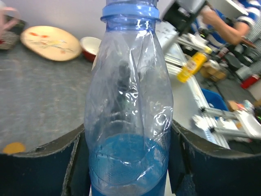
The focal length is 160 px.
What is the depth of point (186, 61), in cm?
109.2
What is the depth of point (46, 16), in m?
0.634
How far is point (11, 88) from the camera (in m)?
0.453
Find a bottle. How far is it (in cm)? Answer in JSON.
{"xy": [128, 123], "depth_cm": 8.4}
